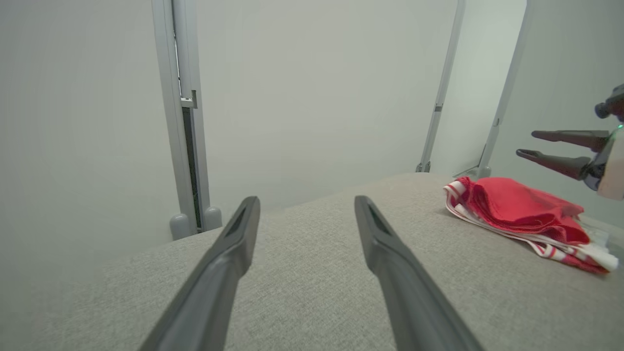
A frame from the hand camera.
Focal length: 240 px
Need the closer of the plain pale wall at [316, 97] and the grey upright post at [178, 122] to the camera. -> The grey upright post
